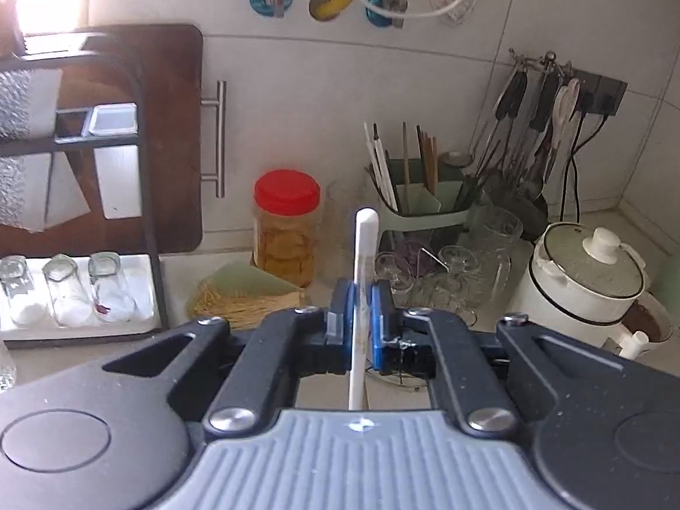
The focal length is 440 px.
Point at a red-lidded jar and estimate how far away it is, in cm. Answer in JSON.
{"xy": [286, 224], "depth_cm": 58.0}
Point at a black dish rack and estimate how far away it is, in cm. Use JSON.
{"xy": [148, 210], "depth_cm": 41.8}
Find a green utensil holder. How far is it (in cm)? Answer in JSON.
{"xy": [423, 201], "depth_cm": 66.8}
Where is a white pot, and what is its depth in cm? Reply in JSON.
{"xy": [586, 277], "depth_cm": 49.8}
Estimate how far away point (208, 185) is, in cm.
61.6
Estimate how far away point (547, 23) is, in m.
0.683
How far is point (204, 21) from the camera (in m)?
0.490
